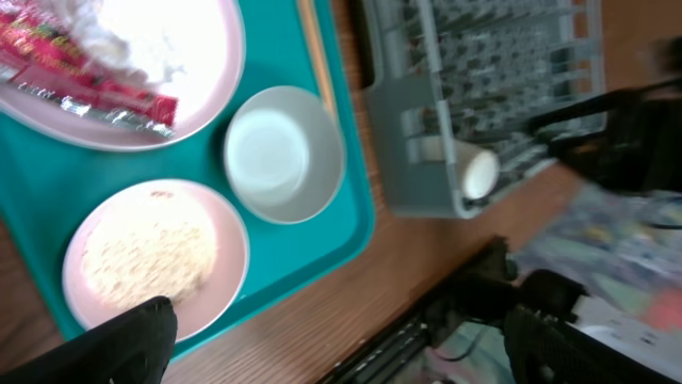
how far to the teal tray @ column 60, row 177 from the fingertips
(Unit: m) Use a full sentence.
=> The gap between the jaw tips and the teal tray @ column 60, row 177 is about 0.257 metres.
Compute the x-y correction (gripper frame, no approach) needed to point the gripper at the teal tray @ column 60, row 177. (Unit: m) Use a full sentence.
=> Aligning the claw with the teal tray @ column 60, row 177 in gripper coordinates takes 0.203 metres to the left and 0.026 metres down.
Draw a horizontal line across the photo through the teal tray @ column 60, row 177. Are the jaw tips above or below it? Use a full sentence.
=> The jaw tips appear below the teal tray @ column 60, row 177 in the photo.
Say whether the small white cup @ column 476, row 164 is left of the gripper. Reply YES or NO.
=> NO
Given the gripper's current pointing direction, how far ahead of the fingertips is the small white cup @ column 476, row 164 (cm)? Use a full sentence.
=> The gripper's remaining advance to be level with the small white cup @ column 476, row 164 is 29.2 centimetres.
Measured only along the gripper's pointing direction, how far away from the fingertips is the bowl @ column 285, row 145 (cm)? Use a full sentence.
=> Only counting the approach direction, the bowl @ column 285, row 145 is forward of the fingertip plane by 26.6 centimetres.
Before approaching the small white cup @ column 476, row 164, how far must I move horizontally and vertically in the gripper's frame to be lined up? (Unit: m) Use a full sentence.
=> The alignment correction needed for the small white cup @ column 476, row 164 in the end effector's frame is 0.151 metres to the right and 0.070 metres down.
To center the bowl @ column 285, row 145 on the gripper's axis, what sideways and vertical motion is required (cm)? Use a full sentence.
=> Aligning the claw with the bowl @ column 285, row 145 in the end effector's frame takes 5.8 centimetres to the left and 3.9 centimetres down.
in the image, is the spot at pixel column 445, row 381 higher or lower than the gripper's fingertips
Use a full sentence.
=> In the image, the spot at pixel column 445, row 381 appears lower than the gripper's fingertips.
